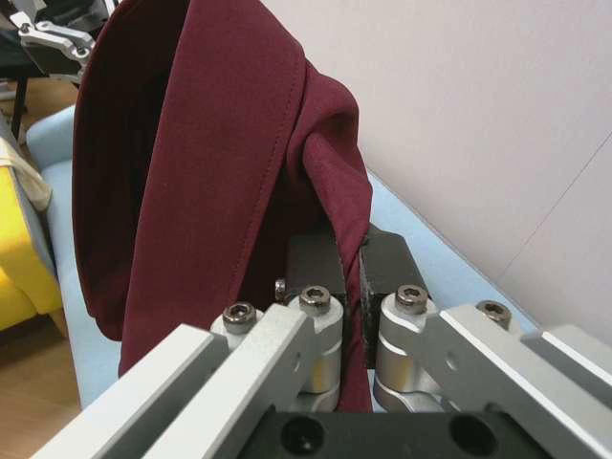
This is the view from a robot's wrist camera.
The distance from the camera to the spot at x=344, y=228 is 15.6 cm.
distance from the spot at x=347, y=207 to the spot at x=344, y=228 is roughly 1.0 cm
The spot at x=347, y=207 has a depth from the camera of 15.9 cm.
